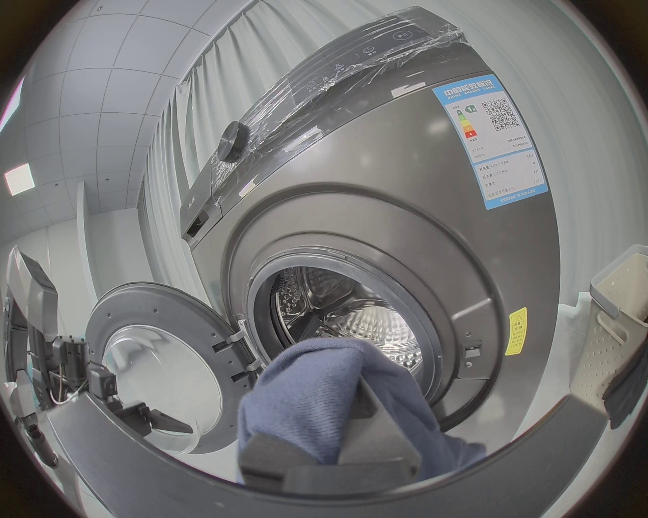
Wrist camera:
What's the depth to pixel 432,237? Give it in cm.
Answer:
13 centimetres.
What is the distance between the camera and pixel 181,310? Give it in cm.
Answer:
27 centimetres.
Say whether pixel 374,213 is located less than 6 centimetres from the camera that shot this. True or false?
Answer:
False.
